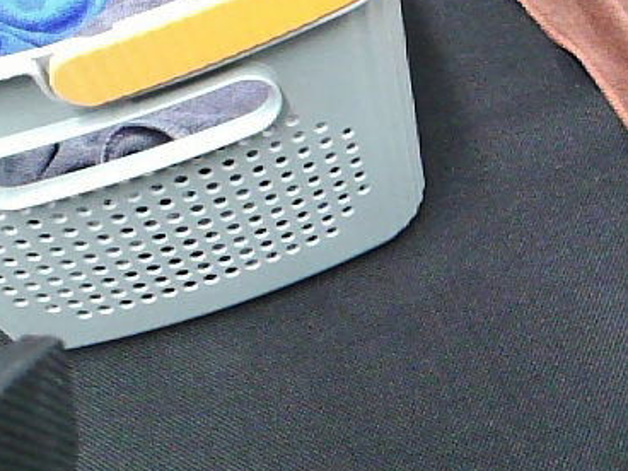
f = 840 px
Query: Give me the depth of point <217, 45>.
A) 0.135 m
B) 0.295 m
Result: B)
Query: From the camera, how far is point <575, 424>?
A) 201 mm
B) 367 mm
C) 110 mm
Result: B)
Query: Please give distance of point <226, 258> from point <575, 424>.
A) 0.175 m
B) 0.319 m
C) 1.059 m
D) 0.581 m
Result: A)
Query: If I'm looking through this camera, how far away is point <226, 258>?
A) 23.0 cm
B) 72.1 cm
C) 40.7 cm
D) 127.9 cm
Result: C)
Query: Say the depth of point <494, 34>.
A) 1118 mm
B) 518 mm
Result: B)
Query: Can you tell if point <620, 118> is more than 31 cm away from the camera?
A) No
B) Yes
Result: B)
